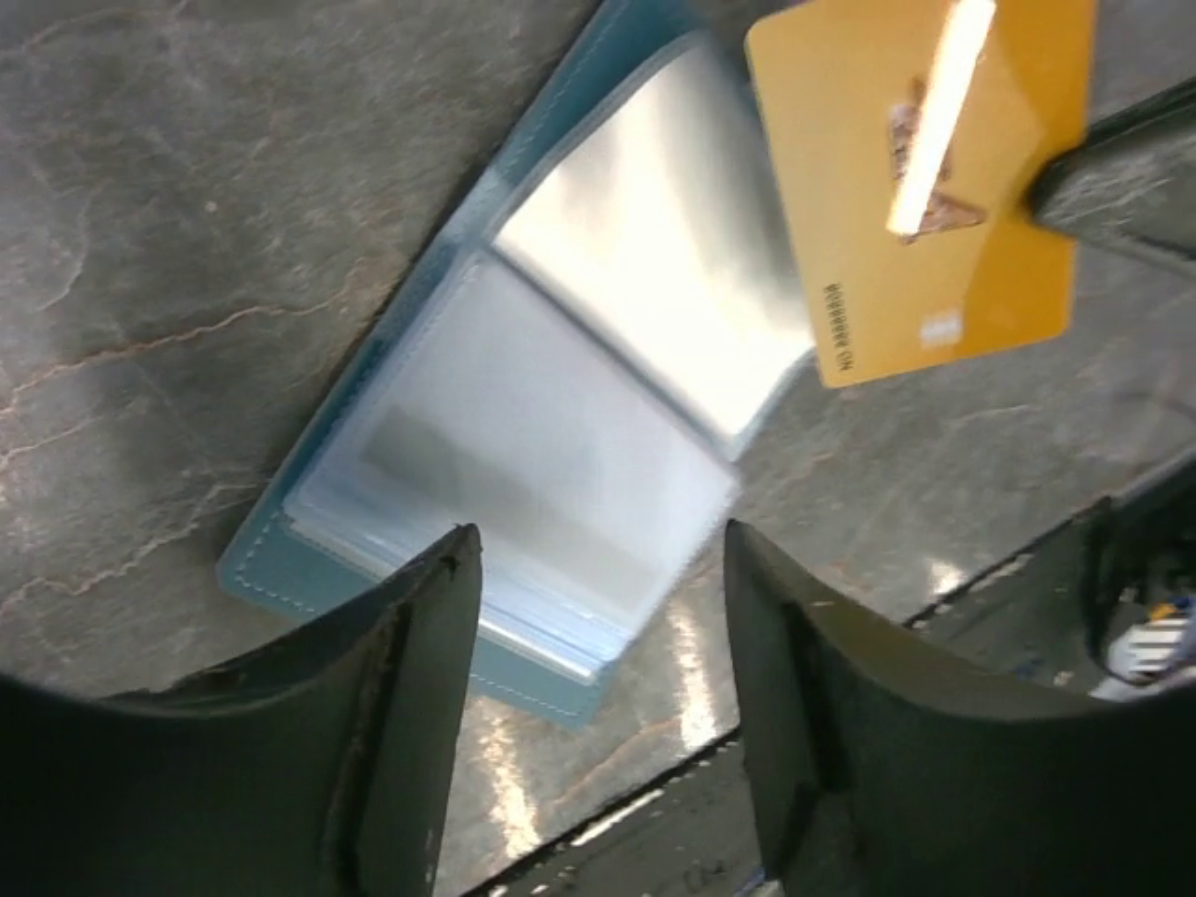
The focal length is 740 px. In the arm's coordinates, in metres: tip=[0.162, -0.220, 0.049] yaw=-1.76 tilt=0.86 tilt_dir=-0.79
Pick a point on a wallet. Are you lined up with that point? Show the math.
Wallet: pixel (567, 378)
Spot straight below the gripper: (540, 518)
Offset right in the picture: about 0.006 m
Offset up in the picture: about 0.033 m
Picture right, in the arm's axes = (cos(yaw), sin(yaw)) = (cos(-1.76), sin(-1.76)) = (-0.188, -0.982)
Picture up, in the arm's axes = (-sin(yaw), cos(yaw)) = (0.982, -0.188)
Move = offset right * picture right + offset up * picture up = 0.006 * (-0.188, -0.982) + 0.033 * (0.982, -0.188) = (0.031, -0.012) m
Target = tip + move = (0.162, -0.220) + (0.031, -0.012) = (0.193, -0.232) m
Distance to move = sqrt(0.031^2 + (-0.012)^2) = 0.033 m
Lined up (within 0.02 m)? 0.033 >= 0.02, so no
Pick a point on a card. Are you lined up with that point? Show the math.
Card: pixel (916, 113)
Spot straight below the gripper: (540, 518)
Offset right in the picture: about 0.047 m
Offset up in the picture: about 0.083 m
Picture right, in the arm's axes = (cos(yaw), sin(yaw)) = (cos(-1.76), sin(-1.76)) = (-0.188, -0.982)
Picture up, in the arm's axes = (-sin(yaw), cos(yaw)) = (0.982, -0.188)
Move = offset right * picture right + offset up * picture up = 0.047 * (-0.188, -0.982) + 0.083 * (0.982, -0.188) = (0.073, -0.062) m
Target = tip + move = (0.162, -0.220) + (0.073, -0.062) = (0.235, -0.282) m
Distance to move = sqrt(0.073^2 + (-0.062)^2) = 0.096 m
Lined up (within 0.02 m)? 0.096 >= 0.02, so no
